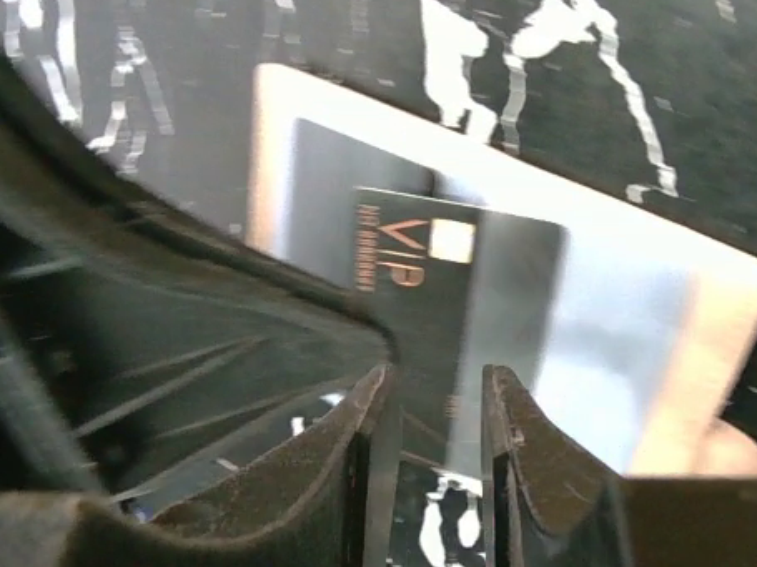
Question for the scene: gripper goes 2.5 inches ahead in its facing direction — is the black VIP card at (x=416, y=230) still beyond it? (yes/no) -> No.
